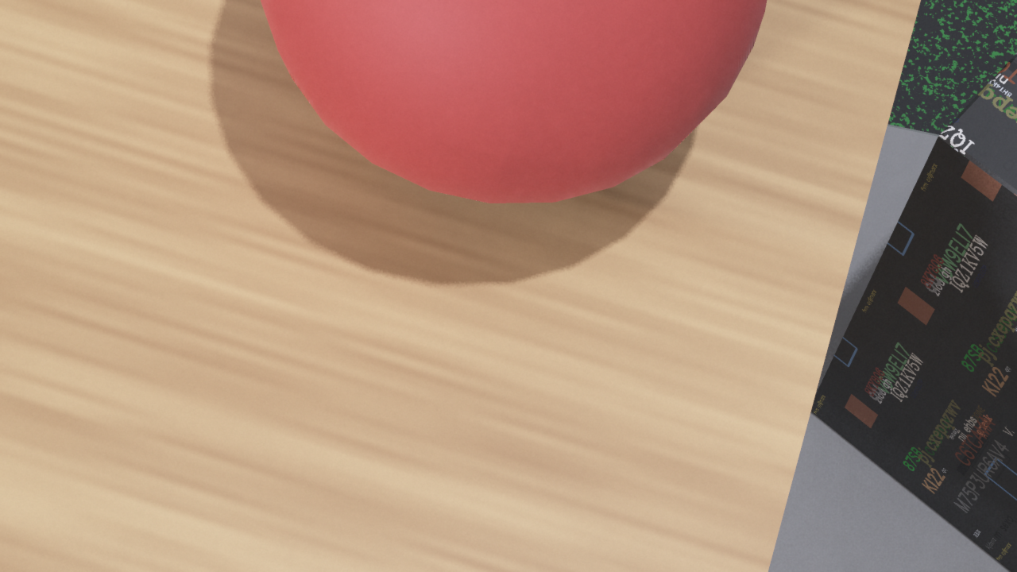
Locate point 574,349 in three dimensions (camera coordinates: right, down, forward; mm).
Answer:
(8, 8, 314)

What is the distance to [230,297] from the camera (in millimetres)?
313

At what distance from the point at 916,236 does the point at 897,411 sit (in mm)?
83

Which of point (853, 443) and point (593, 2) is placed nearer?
point (593, 2)

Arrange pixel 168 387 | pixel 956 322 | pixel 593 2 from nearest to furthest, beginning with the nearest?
pixel 593 2
pixel 168 387
pixel 956 322

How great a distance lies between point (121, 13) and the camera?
33.1cm

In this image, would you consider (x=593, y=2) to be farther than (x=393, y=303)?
No

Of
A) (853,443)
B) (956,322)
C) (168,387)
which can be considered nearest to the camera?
(168,387)

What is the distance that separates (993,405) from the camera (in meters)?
0.655

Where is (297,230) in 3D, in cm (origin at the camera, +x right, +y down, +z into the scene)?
(-2.7, -0.7, 31.8)

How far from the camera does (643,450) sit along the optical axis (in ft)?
1.012

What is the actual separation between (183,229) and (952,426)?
398 millimetres

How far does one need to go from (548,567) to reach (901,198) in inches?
19.04

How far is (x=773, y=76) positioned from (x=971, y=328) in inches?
12.42

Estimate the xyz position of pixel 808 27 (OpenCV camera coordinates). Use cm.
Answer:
(4.1, -3.5, 34.0)

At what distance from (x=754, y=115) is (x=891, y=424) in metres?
0.381

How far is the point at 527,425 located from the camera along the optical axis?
30.9 centimetres

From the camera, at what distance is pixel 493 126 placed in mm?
285

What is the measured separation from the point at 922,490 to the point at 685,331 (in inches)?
16.26

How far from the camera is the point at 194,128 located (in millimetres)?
324

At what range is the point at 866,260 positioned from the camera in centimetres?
75.5

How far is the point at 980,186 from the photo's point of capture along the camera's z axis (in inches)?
23.27
